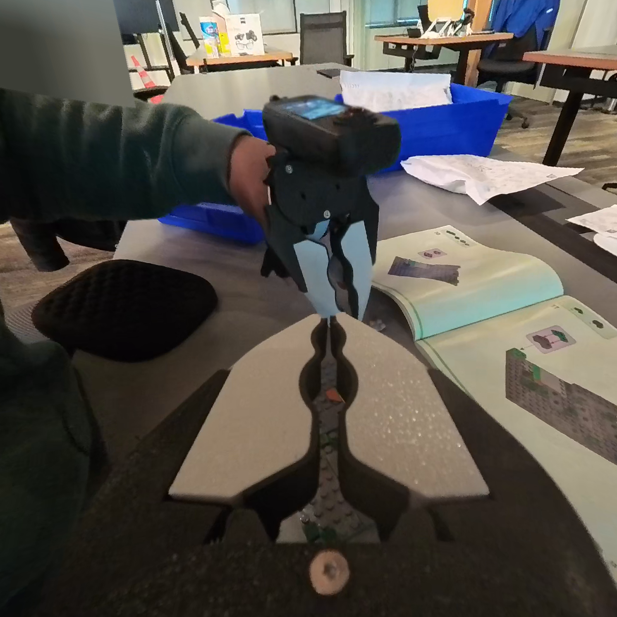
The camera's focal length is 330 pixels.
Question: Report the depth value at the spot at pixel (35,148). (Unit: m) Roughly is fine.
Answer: roughly 0.32 metres

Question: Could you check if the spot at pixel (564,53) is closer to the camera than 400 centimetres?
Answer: yes

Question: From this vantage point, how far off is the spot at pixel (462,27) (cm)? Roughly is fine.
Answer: roughly 289 centimetres

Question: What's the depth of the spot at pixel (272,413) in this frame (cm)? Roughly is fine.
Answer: roughly 8 centimetres

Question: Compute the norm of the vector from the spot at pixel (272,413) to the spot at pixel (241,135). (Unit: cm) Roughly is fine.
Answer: roughly 29 centimetres

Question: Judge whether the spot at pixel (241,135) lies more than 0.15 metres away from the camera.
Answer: yes

